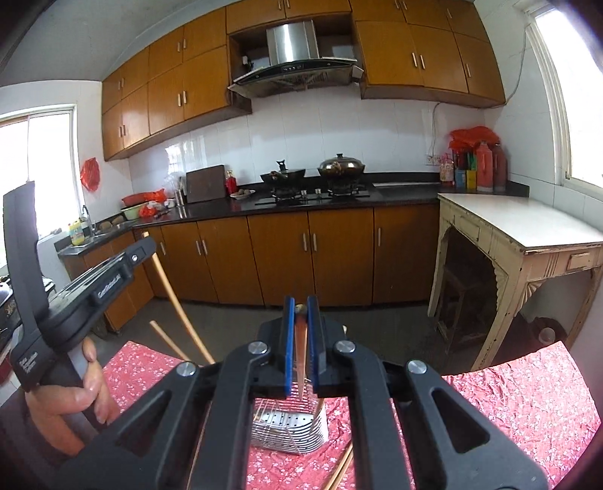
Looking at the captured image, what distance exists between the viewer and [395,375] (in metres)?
0.07

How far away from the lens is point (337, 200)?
1.30 meters

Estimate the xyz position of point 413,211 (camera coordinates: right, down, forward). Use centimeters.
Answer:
(62.9, -19.3, 118.2)

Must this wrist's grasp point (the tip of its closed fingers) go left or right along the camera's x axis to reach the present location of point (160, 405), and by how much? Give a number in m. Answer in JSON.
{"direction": "left", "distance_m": 0.045}

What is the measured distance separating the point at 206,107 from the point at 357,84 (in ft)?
3.69

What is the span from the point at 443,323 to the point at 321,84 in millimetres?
1806

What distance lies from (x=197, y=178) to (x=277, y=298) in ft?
4.10

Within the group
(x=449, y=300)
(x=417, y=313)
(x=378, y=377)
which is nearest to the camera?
(x=378, y=377)

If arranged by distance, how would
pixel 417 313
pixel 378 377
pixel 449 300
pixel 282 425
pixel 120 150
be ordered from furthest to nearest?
pixel 120 150, pixel 417 313, pixel 449 300, pixel 282 425, pixel 378 377

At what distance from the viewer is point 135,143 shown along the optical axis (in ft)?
4.92

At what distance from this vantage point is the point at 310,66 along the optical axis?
1077 millimetres

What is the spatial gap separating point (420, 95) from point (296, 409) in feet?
6.09

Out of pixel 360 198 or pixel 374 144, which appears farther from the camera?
pixel 374 144

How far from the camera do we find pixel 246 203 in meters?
1.53

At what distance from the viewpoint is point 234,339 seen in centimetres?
135.0

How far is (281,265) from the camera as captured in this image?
1454 mm

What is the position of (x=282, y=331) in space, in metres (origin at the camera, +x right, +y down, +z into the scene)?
(-0.007, 0.035, 0.090)

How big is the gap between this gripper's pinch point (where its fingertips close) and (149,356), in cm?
56.7

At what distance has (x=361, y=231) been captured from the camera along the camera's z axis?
1.28m

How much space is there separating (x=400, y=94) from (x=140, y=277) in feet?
8.33

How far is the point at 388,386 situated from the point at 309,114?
1843 mm

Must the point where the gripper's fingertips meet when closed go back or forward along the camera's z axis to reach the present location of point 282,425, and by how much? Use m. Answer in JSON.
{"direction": "forward", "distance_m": 0.164}

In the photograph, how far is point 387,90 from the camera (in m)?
1.21

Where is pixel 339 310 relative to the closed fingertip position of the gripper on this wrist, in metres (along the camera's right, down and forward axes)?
(0.262, 0.404, 1.405)

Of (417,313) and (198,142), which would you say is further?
(198,142)

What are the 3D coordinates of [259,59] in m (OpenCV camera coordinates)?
(-0.345, -1.538, 1.434)
